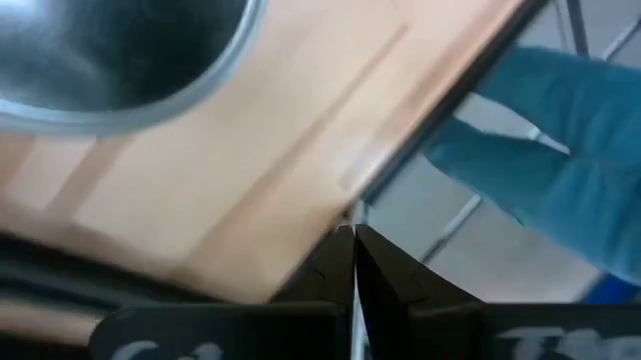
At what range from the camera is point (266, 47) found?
16.4cm

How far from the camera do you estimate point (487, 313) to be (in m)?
0.04

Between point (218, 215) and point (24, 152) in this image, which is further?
point (218, 215)

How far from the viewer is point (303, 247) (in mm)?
231

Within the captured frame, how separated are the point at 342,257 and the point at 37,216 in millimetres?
171

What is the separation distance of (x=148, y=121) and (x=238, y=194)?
0.226 ft

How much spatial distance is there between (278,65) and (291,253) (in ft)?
0.41

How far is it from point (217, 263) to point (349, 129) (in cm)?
12.7

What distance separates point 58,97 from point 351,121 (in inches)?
5.68

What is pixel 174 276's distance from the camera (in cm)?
21.3

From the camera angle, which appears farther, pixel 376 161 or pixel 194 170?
pixel 376 161

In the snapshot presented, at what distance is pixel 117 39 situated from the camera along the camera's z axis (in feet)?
0.44

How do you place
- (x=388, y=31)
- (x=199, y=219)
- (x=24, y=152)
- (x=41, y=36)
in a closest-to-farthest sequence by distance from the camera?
(x=41, y=36), (x=24, y=152), (x=388, y=31), (x=199, y=219)

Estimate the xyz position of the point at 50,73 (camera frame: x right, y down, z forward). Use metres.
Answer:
(-0.111, -0.045, 0.131)

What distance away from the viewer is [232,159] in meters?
0.18

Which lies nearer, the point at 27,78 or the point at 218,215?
the point at 27,78

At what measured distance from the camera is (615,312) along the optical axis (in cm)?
3.4

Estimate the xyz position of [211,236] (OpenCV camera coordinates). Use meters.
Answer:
(-0.073, 0.035, 0.211)

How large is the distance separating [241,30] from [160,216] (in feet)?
0.38

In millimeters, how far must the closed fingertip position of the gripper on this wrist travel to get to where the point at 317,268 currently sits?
39

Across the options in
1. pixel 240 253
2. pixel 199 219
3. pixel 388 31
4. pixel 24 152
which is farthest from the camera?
pixel 240 253

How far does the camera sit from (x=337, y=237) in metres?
0.09

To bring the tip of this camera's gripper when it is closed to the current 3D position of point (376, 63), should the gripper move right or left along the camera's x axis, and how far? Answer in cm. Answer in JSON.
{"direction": "right", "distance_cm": 2.0}

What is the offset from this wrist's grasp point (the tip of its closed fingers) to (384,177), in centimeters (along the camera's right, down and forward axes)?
(3.3, -2.3, 12.3)

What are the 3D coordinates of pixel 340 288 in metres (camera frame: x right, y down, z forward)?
(0.003, 0.021, 0.063)

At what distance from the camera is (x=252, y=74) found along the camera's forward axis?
16.7 cm

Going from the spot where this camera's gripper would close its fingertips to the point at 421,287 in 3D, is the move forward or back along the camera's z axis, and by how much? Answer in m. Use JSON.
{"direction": "back", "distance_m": 0.046}
